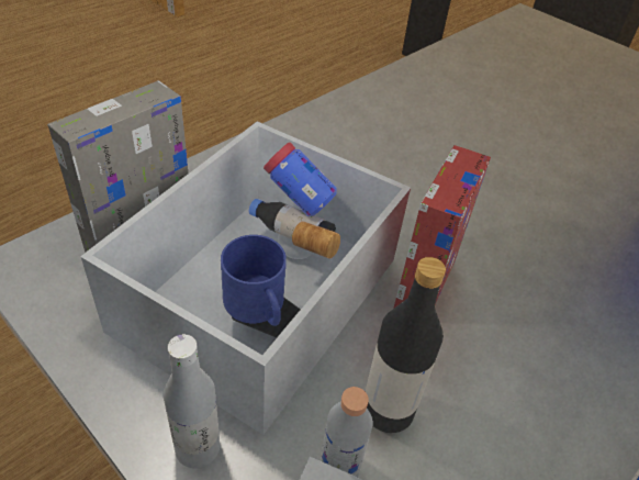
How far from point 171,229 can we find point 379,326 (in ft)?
1.197

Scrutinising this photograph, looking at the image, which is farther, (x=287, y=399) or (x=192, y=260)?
(x=192, y=260)

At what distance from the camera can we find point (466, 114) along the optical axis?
142.5 cm

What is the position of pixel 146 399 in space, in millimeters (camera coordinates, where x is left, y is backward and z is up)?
(244, -840, -225)

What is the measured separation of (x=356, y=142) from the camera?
1313mm

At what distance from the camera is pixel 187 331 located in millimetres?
752

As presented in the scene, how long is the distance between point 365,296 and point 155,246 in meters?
0.347

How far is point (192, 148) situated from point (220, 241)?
1.280 m

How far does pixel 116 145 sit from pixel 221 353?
1.091 feet

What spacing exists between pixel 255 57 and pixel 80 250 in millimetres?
1964

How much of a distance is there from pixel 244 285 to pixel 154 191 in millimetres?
258

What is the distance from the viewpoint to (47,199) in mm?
2004

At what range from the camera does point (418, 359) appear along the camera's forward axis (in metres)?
0.705

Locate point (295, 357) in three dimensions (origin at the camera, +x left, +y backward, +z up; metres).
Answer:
(0.031, -0.792, -0.156)

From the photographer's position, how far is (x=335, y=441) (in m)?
0.702

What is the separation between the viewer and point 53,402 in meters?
1.488

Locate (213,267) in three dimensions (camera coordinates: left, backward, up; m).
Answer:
(0.181, -1.019, -0.047)

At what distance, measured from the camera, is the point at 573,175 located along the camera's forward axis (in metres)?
1.287

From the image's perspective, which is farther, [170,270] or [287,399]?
[170,270]

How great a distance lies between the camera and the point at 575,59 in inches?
65.64
